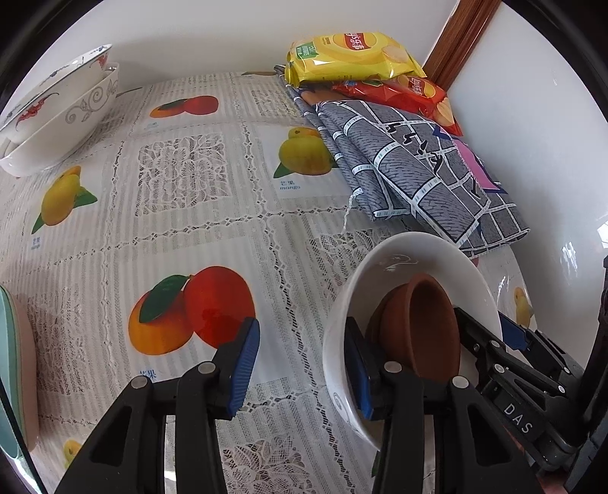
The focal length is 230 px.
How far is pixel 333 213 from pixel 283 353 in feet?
0.367

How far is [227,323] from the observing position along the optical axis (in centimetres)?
13.2

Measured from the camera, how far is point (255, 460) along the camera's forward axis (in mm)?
100

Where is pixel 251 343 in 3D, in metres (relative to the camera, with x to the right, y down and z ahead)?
(-0.023, 0.037, 0.103)

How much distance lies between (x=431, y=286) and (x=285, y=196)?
0.407ft

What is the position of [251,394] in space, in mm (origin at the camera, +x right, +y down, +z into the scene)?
(-28, 75, 119)

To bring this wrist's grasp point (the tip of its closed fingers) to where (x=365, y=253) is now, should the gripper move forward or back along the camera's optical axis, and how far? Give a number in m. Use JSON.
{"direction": "forward", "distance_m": 0.043}

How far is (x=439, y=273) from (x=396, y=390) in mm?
94

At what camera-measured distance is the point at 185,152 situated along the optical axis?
0.573 ft

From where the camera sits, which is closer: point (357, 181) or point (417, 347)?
point (417, 347)

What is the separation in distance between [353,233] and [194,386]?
0.152 m

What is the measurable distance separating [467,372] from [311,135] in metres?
0.249

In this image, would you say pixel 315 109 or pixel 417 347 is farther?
pixel 315 109

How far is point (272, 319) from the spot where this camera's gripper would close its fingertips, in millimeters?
19

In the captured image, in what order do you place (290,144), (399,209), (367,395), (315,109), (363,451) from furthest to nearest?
(315,109)
(290,144)
(399,209)
(363,451)
(367,395)

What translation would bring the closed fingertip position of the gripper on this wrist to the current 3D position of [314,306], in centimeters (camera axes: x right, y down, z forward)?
(0.9, -0.8, 1.8)

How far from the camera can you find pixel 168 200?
0.154 meters

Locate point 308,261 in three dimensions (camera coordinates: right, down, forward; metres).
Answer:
(0.006, -0.002, 0.160)

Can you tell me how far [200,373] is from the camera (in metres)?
0.072

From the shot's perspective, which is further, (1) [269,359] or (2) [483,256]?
(2) [483,256]

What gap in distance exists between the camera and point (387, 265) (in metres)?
0.125

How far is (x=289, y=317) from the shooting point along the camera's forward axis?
142 millimetres

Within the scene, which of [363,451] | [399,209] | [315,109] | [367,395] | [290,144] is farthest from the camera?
[315,109]

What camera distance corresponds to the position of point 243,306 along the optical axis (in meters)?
0.138

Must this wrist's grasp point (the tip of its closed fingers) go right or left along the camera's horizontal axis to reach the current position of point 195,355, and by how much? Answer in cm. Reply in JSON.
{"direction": "left", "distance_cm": 6.1}

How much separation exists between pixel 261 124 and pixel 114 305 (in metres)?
0.212

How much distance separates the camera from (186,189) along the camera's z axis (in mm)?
161
